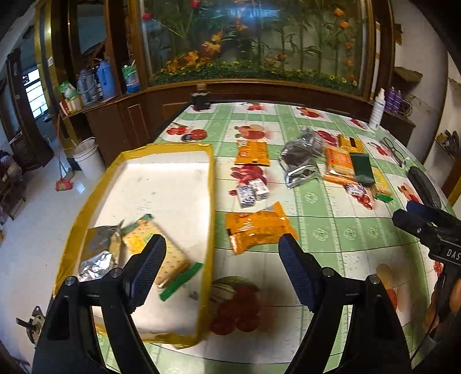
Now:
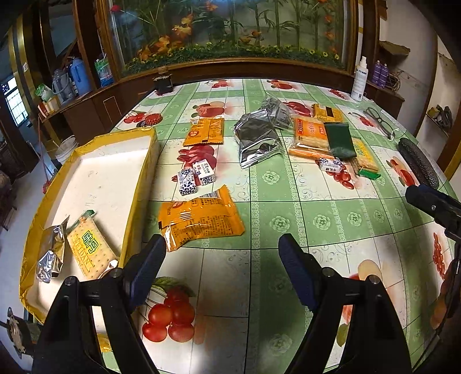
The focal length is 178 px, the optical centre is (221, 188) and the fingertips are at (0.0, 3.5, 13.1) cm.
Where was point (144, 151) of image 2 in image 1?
[201, 164]
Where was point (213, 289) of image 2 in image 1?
[275, 286]
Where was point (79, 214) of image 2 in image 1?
[133, 217]
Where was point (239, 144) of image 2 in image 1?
[285, 167]
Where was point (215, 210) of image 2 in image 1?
[275, 221]
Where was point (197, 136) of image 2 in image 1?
[247, 157]
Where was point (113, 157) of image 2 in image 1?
[164, 166]
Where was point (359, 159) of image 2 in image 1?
[377, 185]
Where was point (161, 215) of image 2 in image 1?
[226, 223]
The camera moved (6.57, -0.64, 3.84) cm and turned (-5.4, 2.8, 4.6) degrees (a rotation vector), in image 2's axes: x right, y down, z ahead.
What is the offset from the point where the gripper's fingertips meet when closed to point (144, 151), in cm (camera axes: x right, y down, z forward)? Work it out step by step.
In image 1: (201, 164)
Lens distortion: too large to triangulate
Estimated depth ≈ 27.0 cm
Right of the camera ≈ -12.7 cm
Down from the camera ≈ -6.2 cm
From the fingertips = (right, down, depth) − fingertips = (-12.7, -6.2, 27.0) − (0.0, 3.5, 13.1) = (-12.7, -9.7, 13.9) cm
If I closed now, would that point be between the fingertips? no
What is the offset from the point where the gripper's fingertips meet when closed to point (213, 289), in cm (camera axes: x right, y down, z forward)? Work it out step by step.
In image 1: (275, 286)
Lens distortion: too large to triangulate
Estimated depth ≈ 14.2 cm
Right of the camera ≈ -0.7 cm
Down from the camera ≈ 9.1 cm
From the fingertips = (right, down, depth) − fingertips = (-0.7, 9.1, 14.2) − (0.0, 3.5, 13.1) = (-0.7, 5.6, 1.1) cm
If I closed now, would that point be between the fingertips? no
